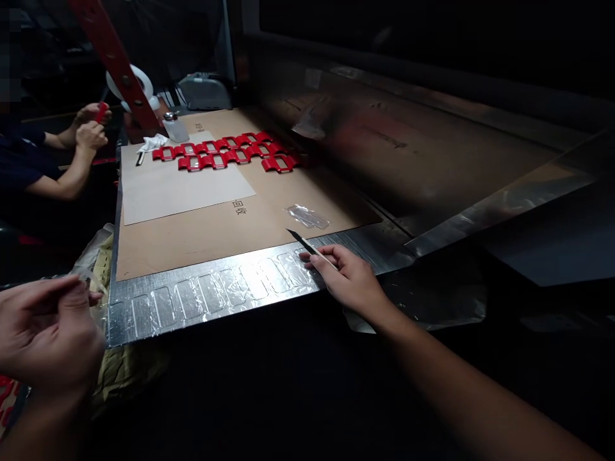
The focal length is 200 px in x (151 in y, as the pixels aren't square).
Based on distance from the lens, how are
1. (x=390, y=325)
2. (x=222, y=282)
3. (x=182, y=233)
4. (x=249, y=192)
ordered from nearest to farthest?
(x=390, y=325) < (x=222, y=282) < (x=182, y=233) < (x=249, y=192)

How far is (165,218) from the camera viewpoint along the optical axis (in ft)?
1.274

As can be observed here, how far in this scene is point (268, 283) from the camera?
343mm

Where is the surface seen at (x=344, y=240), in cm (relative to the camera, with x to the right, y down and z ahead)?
(6.6, 2.6, 43.5)

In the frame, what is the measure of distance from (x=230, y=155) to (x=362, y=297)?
563 millimetres

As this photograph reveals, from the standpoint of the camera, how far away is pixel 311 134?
503 mm

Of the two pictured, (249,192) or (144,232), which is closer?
(144,232)

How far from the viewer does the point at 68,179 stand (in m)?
0.417

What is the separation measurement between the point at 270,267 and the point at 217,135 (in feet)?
2.069

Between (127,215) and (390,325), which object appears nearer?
(390,325)

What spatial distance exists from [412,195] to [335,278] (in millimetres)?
250

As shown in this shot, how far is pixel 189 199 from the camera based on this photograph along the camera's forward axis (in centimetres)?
43.5

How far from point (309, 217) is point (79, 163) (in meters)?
0.706

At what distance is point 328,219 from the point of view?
45.8 cm

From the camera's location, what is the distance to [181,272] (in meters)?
0.323

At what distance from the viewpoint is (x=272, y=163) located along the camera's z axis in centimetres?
54.6

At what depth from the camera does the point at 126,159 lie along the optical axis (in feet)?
1.595

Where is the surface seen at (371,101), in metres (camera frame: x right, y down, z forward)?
(0.104, -0.297, 0.394)

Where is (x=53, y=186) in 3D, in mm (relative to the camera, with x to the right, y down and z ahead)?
(-704, -169, 389)

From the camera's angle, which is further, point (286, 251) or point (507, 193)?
point (286, 251)

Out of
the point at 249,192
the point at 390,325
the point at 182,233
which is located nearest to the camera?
the point at 390,325

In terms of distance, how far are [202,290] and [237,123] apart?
2.497 feet

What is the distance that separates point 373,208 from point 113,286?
0.565m
